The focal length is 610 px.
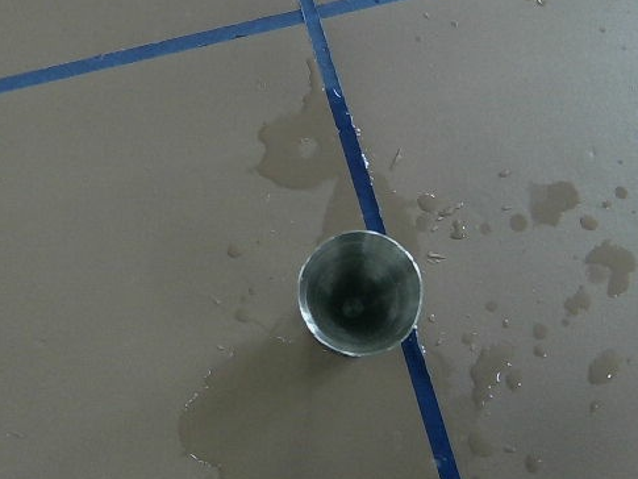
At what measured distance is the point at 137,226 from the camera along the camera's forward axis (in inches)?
14.01

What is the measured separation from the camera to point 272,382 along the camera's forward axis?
33.6 centimetres

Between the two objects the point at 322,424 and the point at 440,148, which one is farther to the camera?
the point at 440,148

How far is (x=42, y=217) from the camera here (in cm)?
35.7

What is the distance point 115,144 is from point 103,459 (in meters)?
0.178

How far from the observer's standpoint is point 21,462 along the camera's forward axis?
1.075 feet

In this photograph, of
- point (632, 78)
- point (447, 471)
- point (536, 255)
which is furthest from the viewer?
point (632, 78)

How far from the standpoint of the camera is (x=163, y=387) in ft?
1.102

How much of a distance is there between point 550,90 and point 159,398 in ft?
0.964

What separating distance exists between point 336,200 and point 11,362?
20.0 centimetres

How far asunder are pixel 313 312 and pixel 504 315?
144 mm

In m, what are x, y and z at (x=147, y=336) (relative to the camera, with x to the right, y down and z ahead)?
(-0.094, 0.053, 0.342)

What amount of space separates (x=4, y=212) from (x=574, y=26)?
0.367 m

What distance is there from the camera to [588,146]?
0.367 m

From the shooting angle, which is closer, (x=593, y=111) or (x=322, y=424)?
(x=322, y=424)

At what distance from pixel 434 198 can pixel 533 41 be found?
12.4cm

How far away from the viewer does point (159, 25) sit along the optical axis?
0.384m

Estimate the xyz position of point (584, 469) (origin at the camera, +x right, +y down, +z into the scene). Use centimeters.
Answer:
(14.2, 12.3, 32.6)

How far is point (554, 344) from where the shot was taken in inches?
13.41

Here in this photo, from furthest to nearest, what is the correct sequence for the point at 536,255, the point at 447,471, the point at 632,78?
the point at 632,78
the point at 536,255
the point at 447,471

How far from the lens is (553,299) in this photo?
13.63 inches

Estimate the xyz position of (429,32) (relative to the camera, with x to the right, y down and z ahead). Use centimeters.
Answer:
(7.0, -13.2, 38.4)
